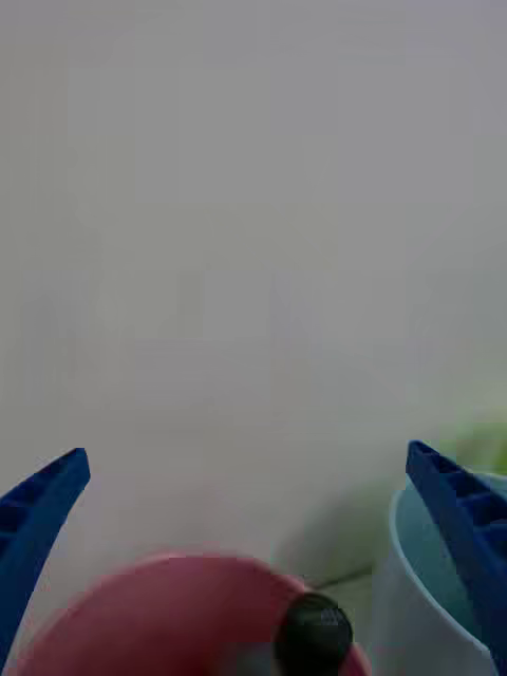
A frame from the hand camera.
**Compute the depth of the spot at pixel column 205, row 558 in camera coordinates. Reply in plain English.**
Somewhere near 237 mm.

**The spot at pixel column 112, row 127 nearer to the lens than the spot at pixel column 318, row 353? (Y/N)**
Y

**How far is it from the spot at pixel column 315, row 263 over to the spot at pixel column 146, row 471? Reply in plain English.**
Best guess: 203 mm.

**How far apart, point to point, are the spot at pixel column 474, row 174 and the spot at pixel column 112, row 127? Reply in plain English.**
roughly 263 mm

**What distance is the spot at pixel column 315, row 263 from the camera at? Reply in plain English.**
Depth: 300 mm.

**Work out how far the spot at pixel column 146, row 471 is from the camera's viewpoint. Reply in plain English.**
That's 319 mm.

